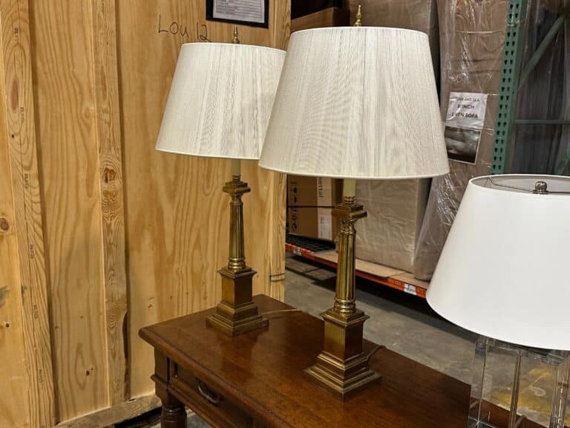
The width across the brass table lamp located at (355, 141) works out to 1.3 ft.
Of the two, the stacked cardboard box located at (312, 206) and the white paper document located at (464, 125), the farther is the stacked cardboard box.
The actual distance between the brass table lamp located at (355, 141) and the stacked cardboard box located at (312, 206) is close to 6.6 ft.
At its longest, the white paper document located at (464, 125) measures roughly 0.8 ft.
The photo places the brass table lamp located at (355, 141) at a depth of 5.7 ft.
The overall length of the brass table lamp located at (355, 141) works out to 2.6 ft.
